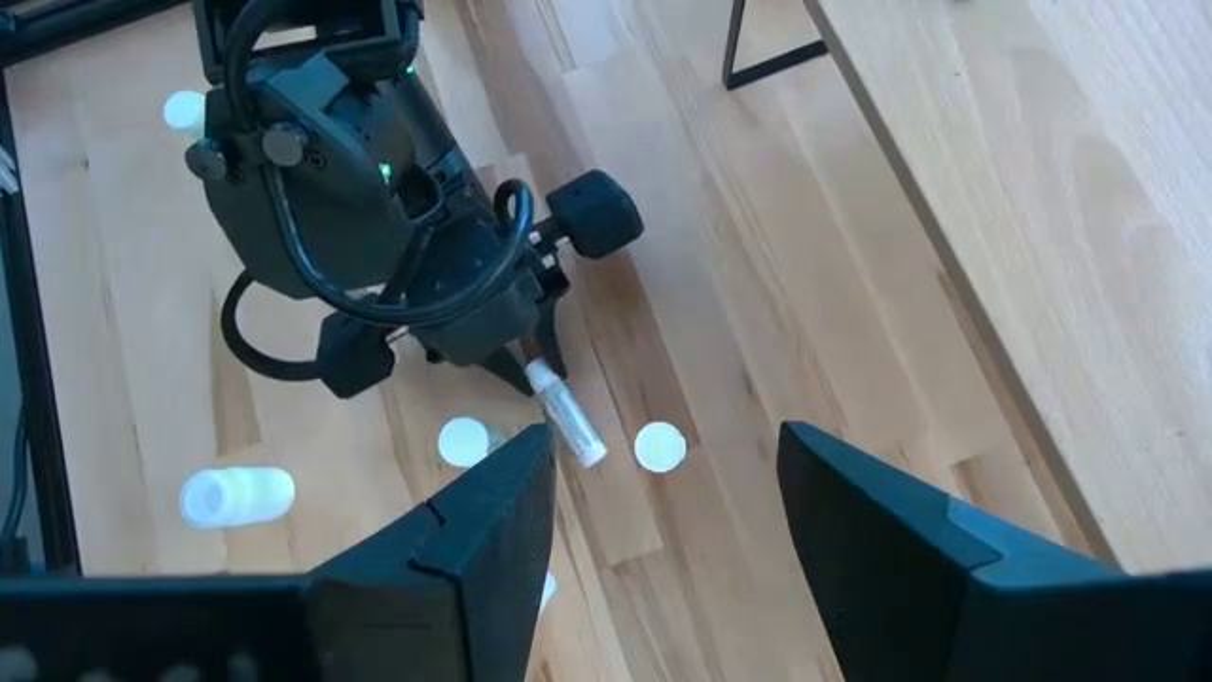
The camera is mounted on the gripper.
Is the white cap at (658, 438) more than 5 cm wide, edge to edge? -> No
